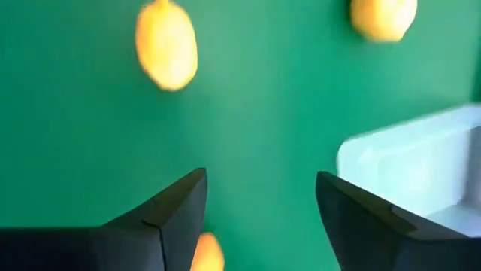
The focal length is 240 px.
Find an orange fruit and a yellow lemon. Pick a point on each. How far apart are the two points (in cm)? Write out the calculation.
Orange fruit: at (207, 260), depth: about 23.8 cm
Yellow lemon: at (166, 45), depth: about 18.6 cm
Offset in the image plane: about 19.2 cm
Depth offset = 23.8 - 18.6 = 5.2 cm
Straight-line distance = sqrt(offset in the image plane^2 + depth offset^2) = sqrt(19.2^2 + 5.2^2) = 19.9 cm
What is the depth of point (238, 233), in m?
0.300
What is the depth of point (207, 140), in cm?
25.8
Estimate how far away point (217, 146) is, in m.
0.264
